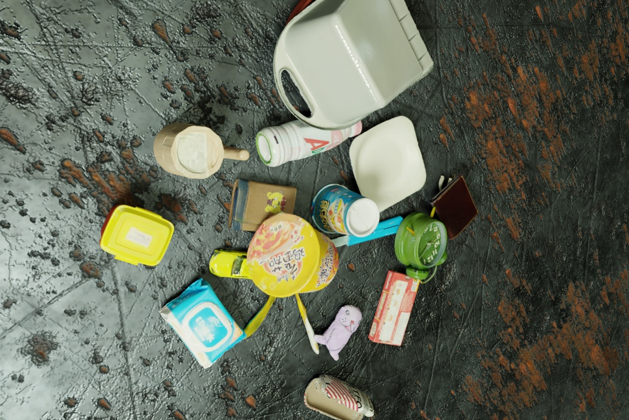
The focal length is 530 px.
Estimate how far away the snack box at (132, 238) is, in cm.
80.6
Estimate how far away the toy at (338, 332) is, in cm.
106.1
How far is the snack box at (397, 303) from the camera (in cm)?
113.7
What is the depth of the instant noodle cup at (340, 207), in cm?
98.6
